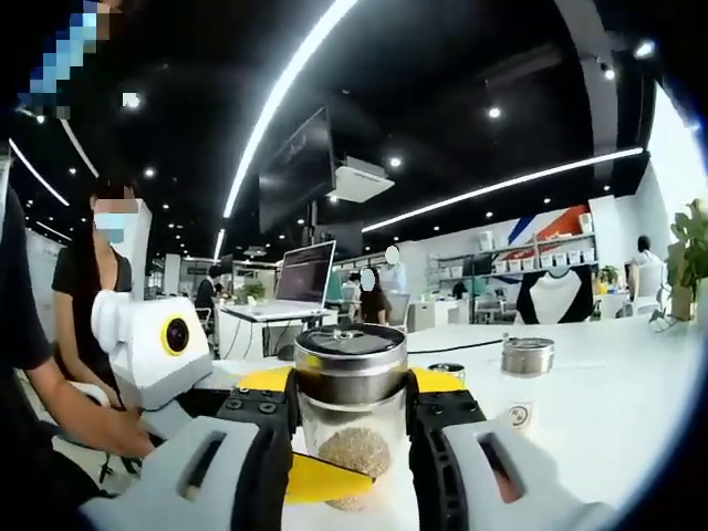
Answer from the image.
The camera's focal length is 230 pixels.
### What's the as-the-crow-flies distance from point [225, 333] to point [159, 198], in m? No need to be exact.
~4.31 meters.

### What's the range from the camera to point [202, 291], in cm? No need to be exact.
~308 centimeters.

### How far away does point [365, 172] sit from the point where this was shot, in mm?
~2987 millimeters.

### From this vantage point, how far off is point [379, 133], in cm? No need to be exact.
~276 centimeters.

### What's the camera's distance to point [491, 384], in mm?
~325 millimeters.

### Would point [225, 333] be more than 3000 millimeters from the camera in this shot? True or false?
False.

